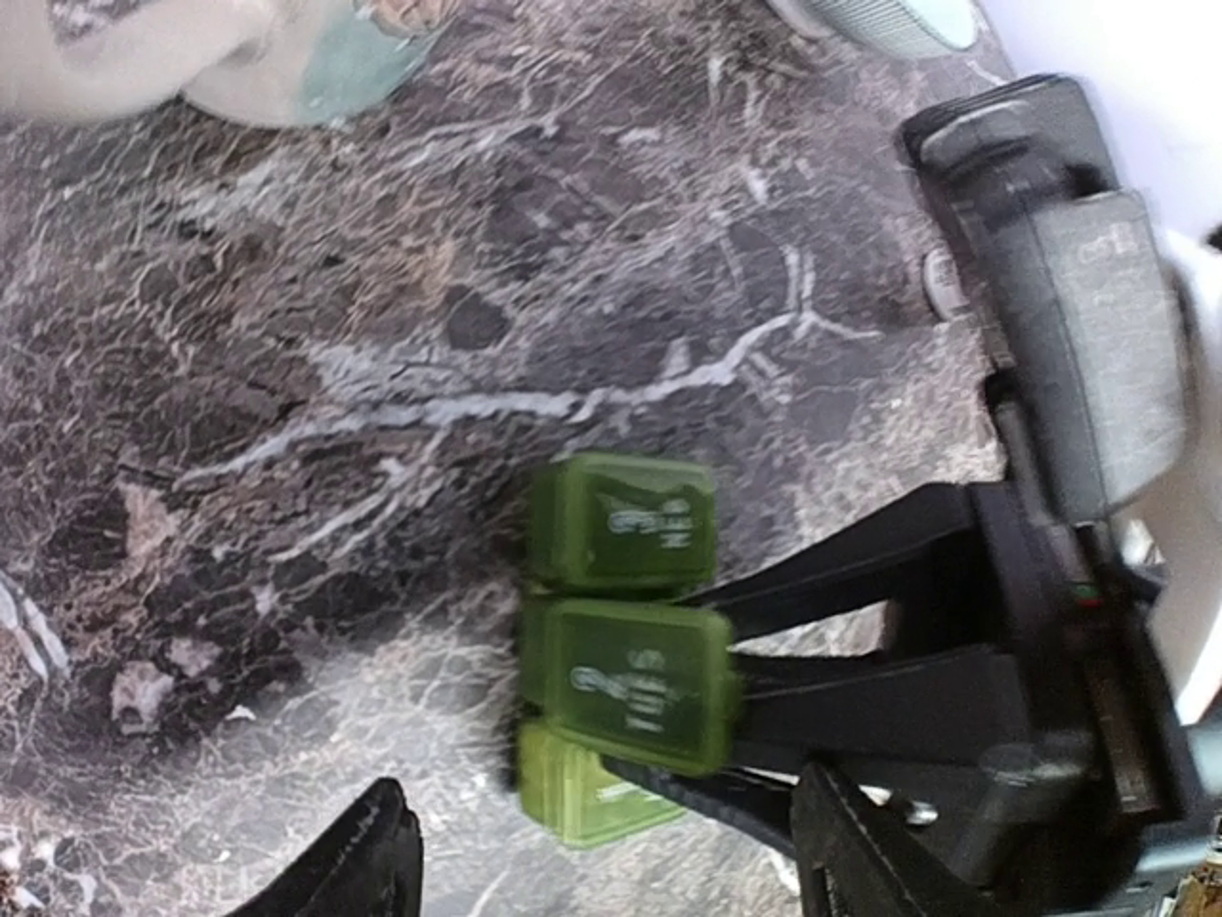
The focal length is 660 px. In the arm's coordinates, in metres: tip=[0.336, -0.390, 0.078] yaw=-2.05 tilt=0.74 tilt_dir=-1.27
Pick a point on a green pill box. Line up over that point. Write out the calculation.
Green pill box: pixel (621, 524)
Spot straight below the gripper: (467, 713)
Error right in the picture ~ 0.025 m
Error up in the picture ~ 0.043 m
Picture right, in the arm's axes = (cos(yaw), sin(yaw)) = (cos(-2.05), sin(-2.05)) = (-0.461, -0.887)
Picture up, in the arm's axes = (-sin(yaw), cos(yaw)) = (0.887, -0.461)
Move = error right * picture right + error up * picture up = 0.025 * (-0.461, -0.887) + 0.043 * (0.887, -0.461) = (0.027, -0.042) m
Goal = tip + move = (0.336, -0.390) + (0.027, -0.042) = (0.363, -0.432) m
Length of the move = sqrt(0.027**2 + (-0.042)**2) = 0.050 m
Lined up before the move (within 0.02 m)? 0.050 >= 0.02, so no
